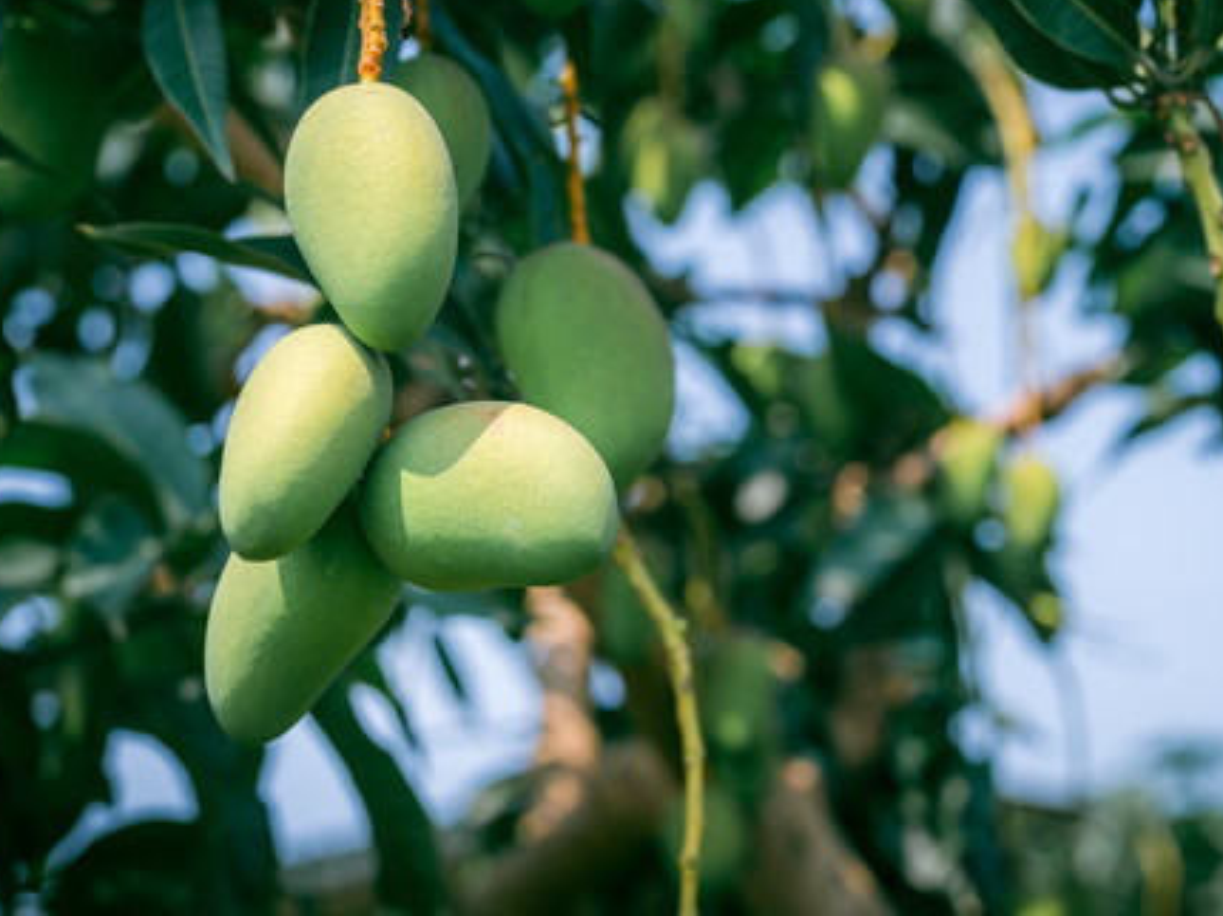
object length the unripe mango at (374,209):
97 millimetres.
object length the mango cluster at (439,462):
247 millimetres.
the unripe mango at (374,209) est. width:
60 millimetres.
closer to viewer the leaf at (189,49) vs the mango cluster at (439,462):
The mango cluster.
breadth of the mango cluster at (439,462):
143 millimetres.
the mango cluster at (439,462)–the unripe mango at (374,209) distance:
95 millimetres.
